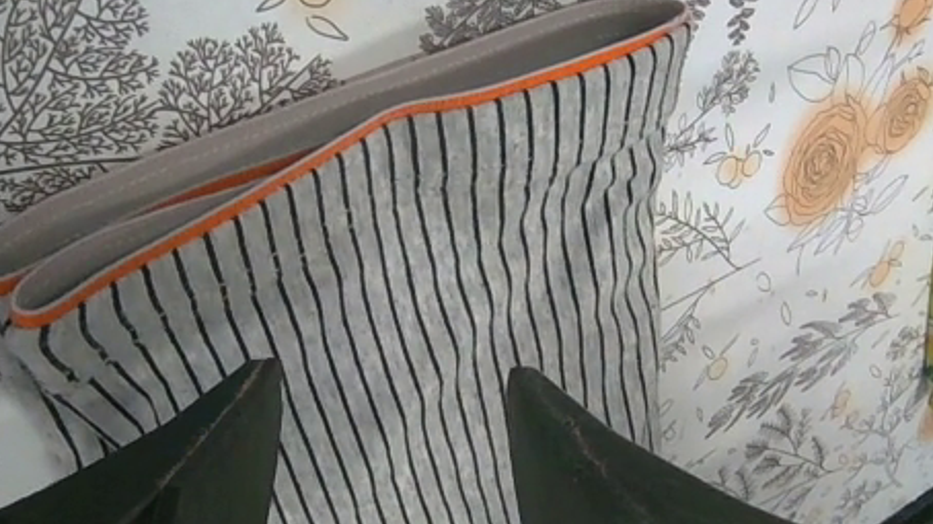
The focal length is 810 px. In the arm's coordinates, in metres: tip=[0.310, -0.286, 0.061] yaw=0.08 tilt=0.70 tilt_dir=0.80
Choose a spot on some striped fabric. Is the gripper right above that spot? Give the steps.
Striped fabric: at (459, 245)
Going straight down, the gripper lands at: (323, 323)
Gap right in the image ≈ 0.034 m
Gap up in the image ≈ 0.011 m
Image right, in the arm's axes = (cos(yaw), sin(yaw)) = (cos(0.08), sin(0.08)) = (0.997, 0.080)
Image up, in the arm's axes = (-sin(yaw), cos(yaw)) = (-0.080, 0.997)
Move = gap right × image right + gap up × image up = 0.034 × (0.997, 0.080) + 0.011 × (-0.080, 0.997) = (0.033, 0.014) m
Target = tip + move = (0.310, -0.286) + (0.033, 0.014) = (0.343, -0.272) m
Distance to move = √(0.033² + 0.014²) = 0.036 m
Lined up (within 0.02 m)? 0.036 ≥ 0.02, so no
